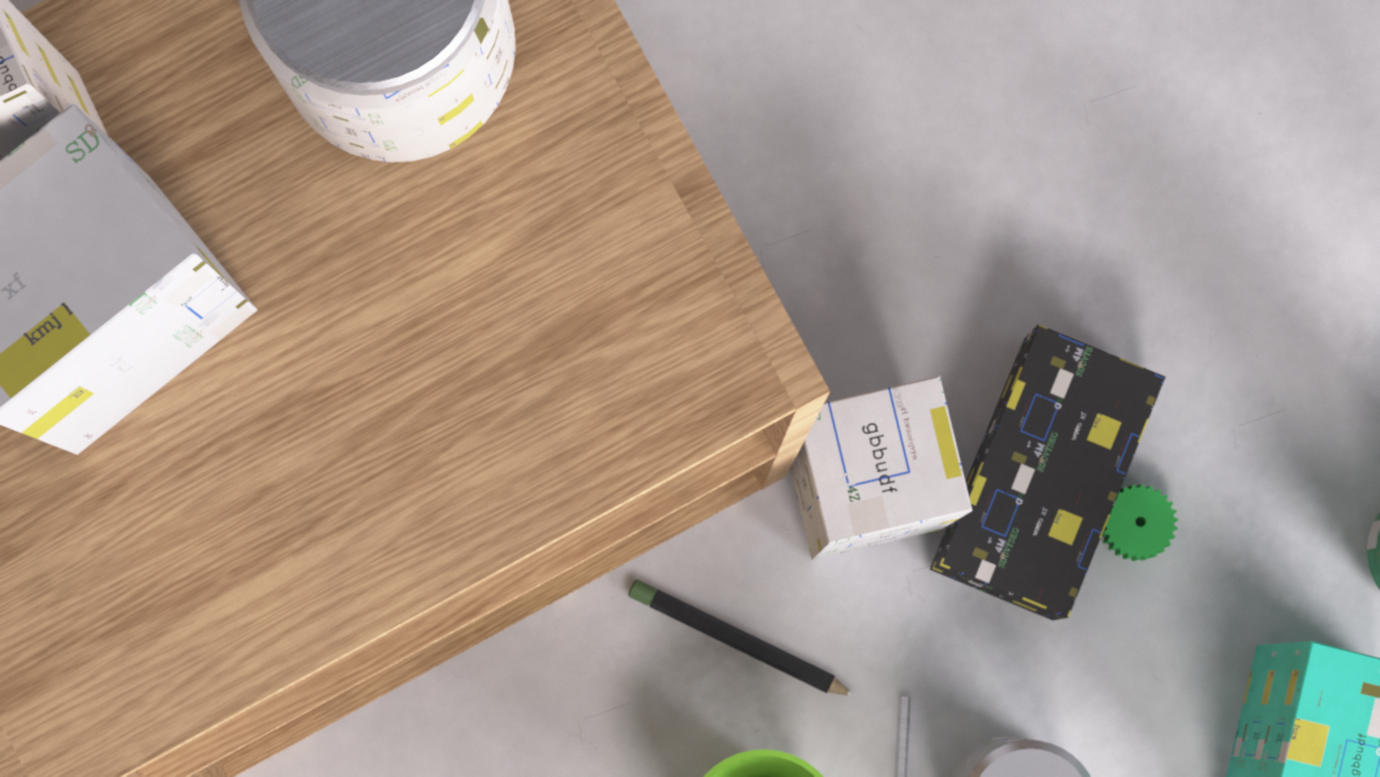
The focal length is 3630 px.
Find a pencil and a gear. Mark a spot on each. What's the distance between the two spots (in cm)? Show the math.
Pencil: at (736, 638), depth ≈ 183.1 cm
Gear: at (1149, 519), depth ≈ 182.4 cm
Difference in the image plane ≈ 21.6 cm
Depth difference = 183.1 - 182.4 = 0.7 cm
Straight-line distance = sqrt(difference in the image plane^2 + depth difference^2) = sqrt(21.6^2 + 0.7^2) = 21.6 cm
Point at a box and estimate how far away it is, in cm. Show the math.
Location: (1048, 472)
Edges: (997, 597), (1098, 349)
Apparent span = sqrt((1098 - 997)^2 + (597 - 349)^2) = 268 px
Physical span ≈ 13.1 cm
Depth = focal length * physical span / apparent span = 3630 * 13.1 / 268 = 177.4 cm
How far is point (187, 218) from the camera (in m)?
1.316
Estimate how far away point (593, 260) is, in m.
1.315
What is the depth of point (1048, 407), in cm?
177.4
